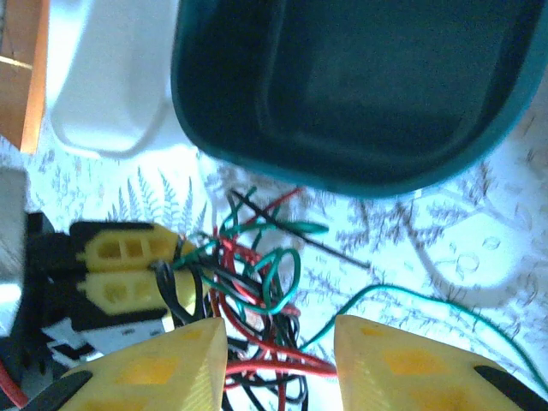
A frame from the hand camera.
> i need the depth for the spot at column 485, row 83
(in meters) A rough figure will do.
0.15 m
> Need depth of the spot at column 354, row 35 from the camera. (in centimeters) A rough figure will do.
19 cm
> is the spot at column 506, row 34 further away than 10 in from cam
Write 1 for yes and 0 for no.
0
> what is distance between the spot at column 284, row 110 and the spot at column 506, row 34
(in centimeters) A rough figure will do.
12 cm
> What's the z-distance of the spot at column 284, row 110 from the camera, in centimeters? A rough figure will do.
21 cm
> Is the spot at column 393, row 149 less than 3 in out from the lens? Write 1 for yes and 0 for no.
0
